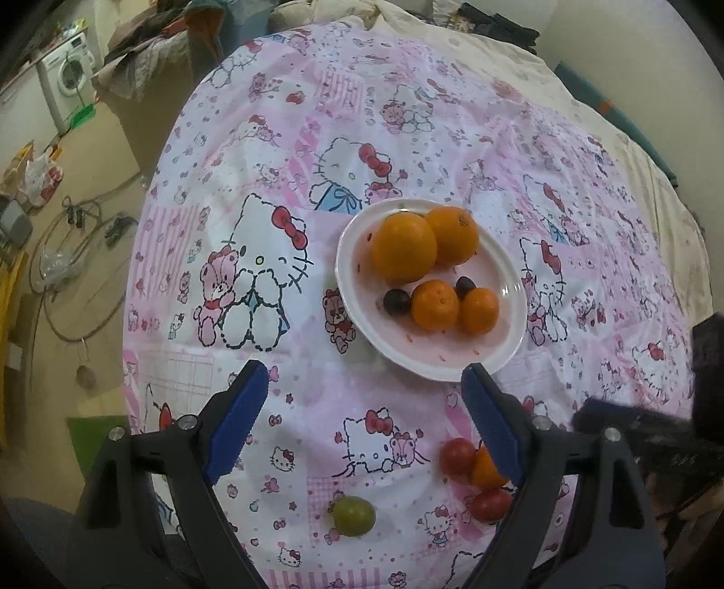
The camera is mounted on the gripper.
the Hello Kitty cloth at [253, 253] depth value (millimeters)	212
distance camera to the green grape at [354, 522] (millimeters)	138
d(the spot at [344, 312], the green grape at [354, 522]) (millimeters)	165
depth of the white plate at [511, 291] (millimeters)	268
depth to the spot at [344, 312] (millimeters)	233
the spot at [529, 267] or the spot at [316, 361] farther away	spot at [529, 267]
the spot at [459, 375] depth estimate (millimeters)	204
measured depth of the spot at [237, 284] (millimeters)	202
